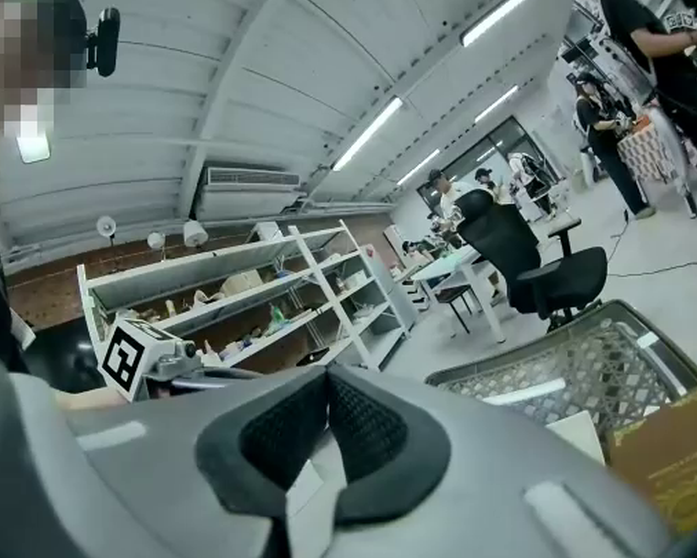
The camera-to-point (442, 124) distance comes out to three hundred thirty-seven centimetres.
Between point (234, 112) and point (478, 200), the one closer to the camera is point (478, 200).
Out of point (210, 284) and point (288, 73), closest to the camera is point (288, 73).
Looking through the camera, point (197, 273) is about one hundred sixty-three centimetres away.
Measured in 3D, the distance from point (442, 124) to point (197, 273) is four hundred eighty-two centimetres.
